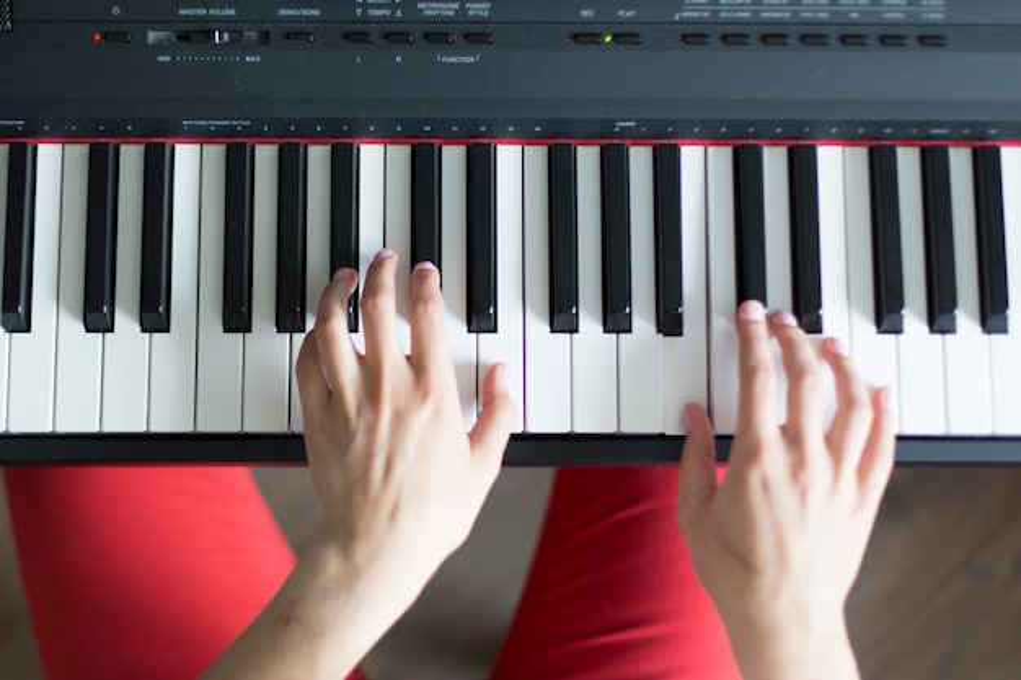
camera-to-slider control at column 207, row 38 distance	32.7 in
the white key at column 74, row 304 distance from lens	32.6 in
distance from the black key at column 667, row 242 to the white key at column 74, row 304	11.8 in
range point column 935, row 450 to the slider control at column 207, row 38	16.6 in
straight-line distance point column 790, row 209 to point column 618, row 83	4.3 in
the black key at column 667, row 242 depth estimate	32.7 in
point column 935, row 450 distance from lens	32.7 in
